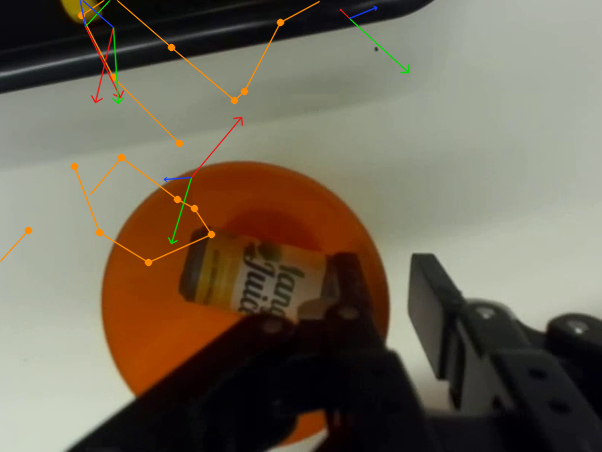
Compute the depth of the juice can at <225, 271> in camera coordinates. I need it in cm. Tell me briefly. Roughly 15.5 cm.
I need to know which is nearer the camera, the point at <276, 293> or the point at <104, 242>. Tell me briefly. The point at <276, 293> is closer to the camera.
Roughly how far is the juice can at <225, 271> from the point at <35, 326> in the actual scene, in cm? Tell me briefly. Around 12.2 cm.
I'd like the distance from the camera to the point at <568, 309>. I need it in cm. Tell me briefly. Roughly 22.2 cm.
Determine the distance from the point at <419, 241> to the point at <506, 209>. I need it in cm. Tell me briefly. Just about 3.7 cm.
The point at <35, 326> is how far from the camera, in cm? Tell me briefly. The camera is 23.0 cm from the point at <35, 326>.
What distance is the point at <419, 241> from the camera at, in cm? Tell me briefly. That's 22.2 cm.
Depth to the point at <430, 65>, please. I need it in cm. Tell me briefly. 21.6 cm or so.
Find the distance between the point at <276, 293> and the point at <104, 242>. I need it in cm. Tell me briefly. About 10.4 cm.
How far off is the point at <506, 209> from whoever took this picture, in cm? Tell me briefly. I'd say 21.9 cm.
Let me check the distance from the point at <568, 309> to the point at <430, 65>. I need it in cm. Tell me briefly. Estimated: 11.2 cm.
